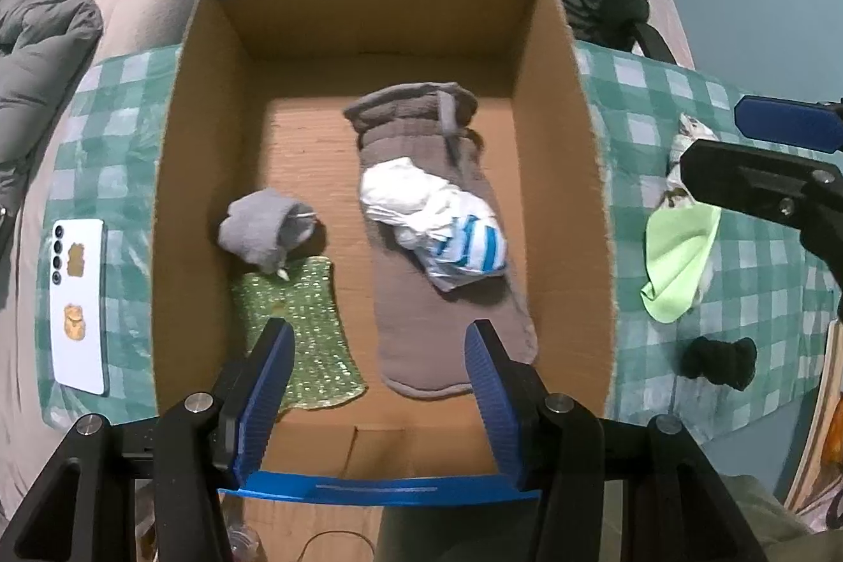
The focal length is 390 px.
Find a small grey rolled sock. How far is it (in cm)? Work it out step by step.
Location: (265, 229)
Endpoints: (247, 263), (284, 195)
Apparent span = √((284 − 247)² + (263 − 195)²) = 77 px
Real span ≈ 5.0 cm
Depth = focal length × real span / apparent span = 390 × 5.0 / 77 = 25.3 cm
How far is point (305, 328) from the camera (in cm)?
26.2
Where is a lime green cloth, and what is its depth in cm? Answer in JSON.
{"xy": [680, 260], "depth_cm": 26.3}
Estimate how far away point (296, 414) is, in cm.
26.3
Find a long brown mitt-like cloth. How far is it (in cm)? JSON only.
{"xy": [443, 317], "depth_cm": 24.6}
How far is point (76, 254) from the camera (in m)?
0.283
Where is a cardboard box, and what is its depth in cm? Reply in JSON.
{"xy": [379, 50], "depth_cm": 30.2}
